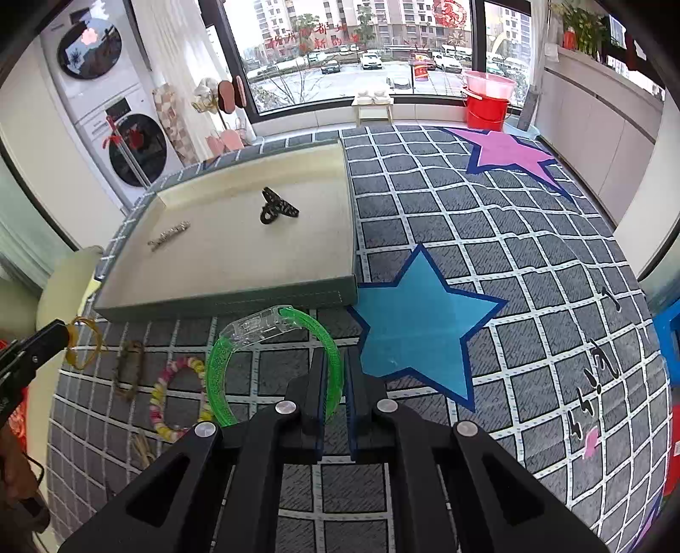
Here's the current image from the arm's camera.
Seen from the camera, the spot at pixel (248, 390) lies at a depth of 167 millimeters.
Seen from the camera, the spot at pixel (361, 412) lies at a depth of 72 millimeters.
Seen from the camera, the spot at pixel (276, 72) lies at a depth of 1385 millimeters.
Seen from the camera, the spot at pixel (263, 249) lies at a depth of 234 millimeters.
